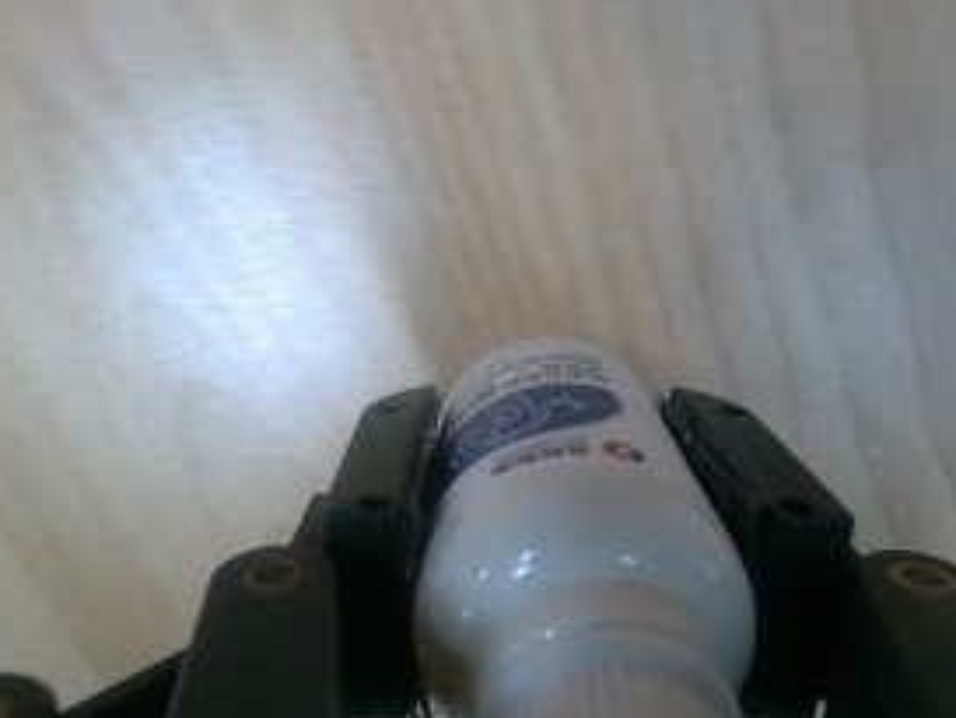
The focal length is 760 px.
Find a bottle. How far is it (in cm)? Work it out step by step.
Location: (576, 527)
Edge pixels: (418, 590), (751, 590)
Span in the image = 751 − 418 = 333 px
Actual span ≈ 3.2 cm
Depth = focal length × actual span / span in the image = 760 × 3.2 / 333 = 7.3 cm
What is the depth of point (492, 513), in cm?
7.3
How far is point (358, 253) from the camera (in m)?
0.12
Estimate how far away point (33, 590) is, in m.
0.14
